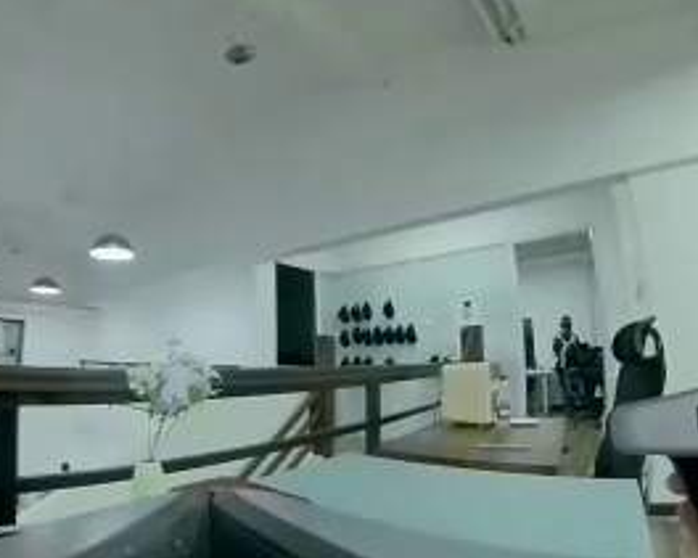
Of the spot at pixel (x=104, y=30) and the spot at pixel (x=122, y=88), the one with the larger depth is the spot at pixel (x=122, y=88).
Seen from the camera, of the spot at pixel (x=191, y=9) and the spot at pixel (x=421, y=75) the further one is the spot at pixel (x=421, y=75).
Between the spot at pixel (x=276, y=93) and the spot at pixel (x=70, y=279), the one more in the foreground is the spot at pixel (x=276, y=93).
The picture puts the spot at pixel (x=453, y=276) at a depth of 4.93 m.
